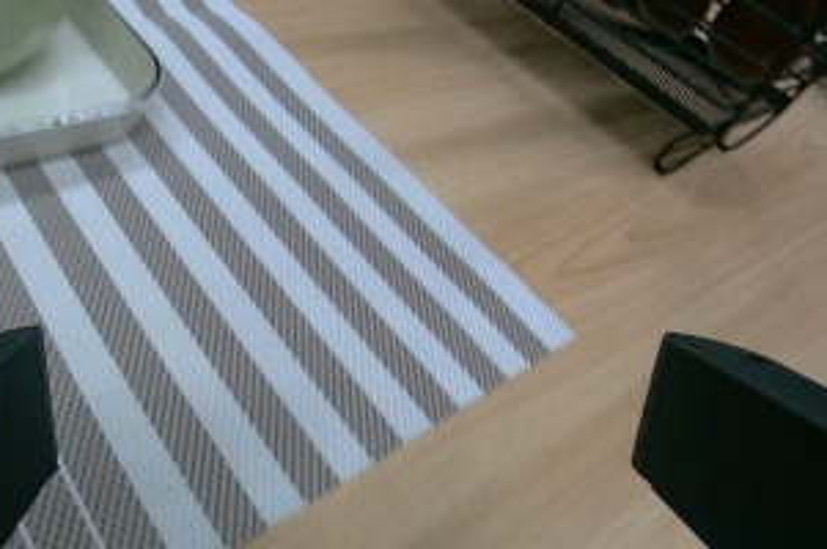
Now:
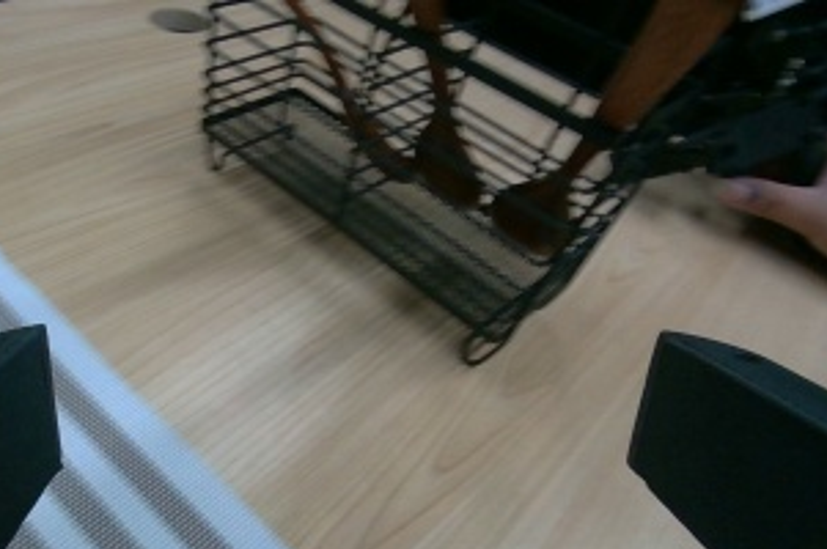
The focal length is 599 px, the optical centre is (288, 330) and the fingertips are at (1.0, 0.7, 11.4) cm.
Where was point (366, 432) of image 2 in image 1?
[563, 195]
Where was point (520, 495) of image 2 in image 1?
[710, 276]
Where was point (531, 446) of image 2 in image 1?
[722, 245]
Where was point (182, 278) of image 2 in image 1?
[389, 50]
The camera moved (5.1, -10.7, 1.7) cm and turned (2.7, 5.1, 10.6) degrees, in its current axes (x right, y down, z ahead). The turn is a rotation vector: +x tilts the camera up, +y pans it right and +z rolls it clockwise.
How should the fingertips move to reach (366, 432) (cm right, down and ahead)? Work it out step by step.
Match in image 1: (563, 195)
Lens distortion: small
Without the rotation = (563, 195) rotated by (-2.7, -5.1, -10.6) degrees = (473, 187)
Shift in y = 187 - 432 = -245 px
Pixels from centre = 187 - 330 = -143 px
Depth = (focal length * move down - pixels from centre * move ahead) / shift = (599 * (-10.7) - (-143) * 1.7) / (-245) = (-6409.3 - (-243.1)) / (-245) = -6166.2 / (-245) = 25.2 cm
Right of the camera = (x - centre x) * depth / focal length = (366 - 288) * 25.2 / 599 = 3.3 cm
Down from the camera = (y - centre y) * depth / focal length = (432 - 330) * 25.2 / 599 = 4.3 cm
From the fingertips = (right, down, depth) - fingertips = (3.3, 4.3, 25.2) - (1.0, 0.7, 11.4) = (2.3, 3.6, 13.8) cm
Between the fingers? no
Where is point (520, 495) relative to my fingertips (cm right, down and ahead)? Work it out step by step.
Match in image 1: (710, 276)
Lens distortion: small
Without the rotation = (710, 276) rotated by (-2.7, -5.1, -10.6) degrees = (620, 239)
Shift in y = 239 - 495 = -256 px
Pixels from centre = 239 - 330 = -91 px
Depth = (focal length * move down - pixels from centre * move ahead) / shift = (599 * (-10.7) - (-91) * 1.7) / (-256) = (-6409.3 - (-154.7)) / (-256) = -6254.6 / (-256) = 24.4 cm
Right of the camera = (x - centre x) * depth / focal length = (520 - 288) * 24.4 / 599 = 9.5 cm
Down from the camera = (y - centre y) * depth / focal length = (495 - 330) * 24.4 / 599 = 6.7 cm
From the fingertips = (right, down, depth) - fingertips = (9.5, 6.7, 24.4) - (1.0, 0.7, 11.4) = (8.5, 6.0, 13.0) cm
Between the fingers? no
